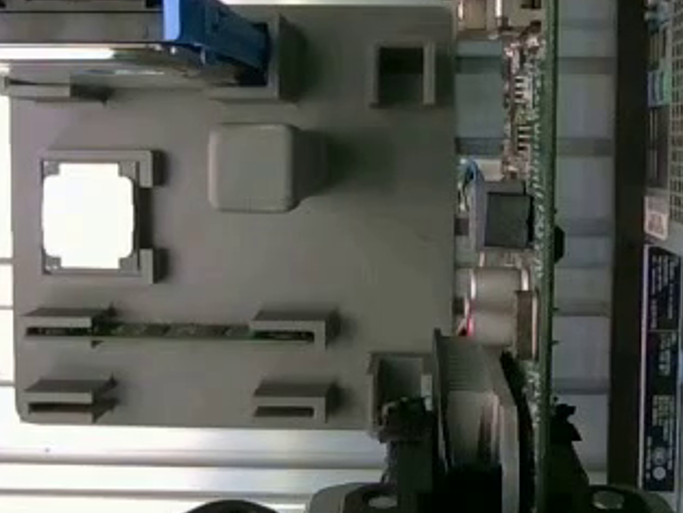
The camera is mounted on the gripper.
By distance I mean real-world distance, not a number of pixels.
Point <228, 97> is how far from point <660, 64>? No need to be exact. approx. 0.19 m
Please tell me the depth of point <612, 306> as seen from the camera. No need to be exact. approx. 0.40 m
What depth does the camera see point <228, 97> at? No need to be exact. approx. 0.39 m
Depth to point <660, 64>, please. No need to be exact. approx. 0.36 m
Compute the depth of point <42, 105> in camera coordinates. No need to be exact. approx. 0.43 m
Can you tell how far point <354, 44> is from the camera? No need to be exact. approx. 0.41 m
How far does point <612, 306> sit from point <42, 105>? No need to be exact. approx. 0.29 m
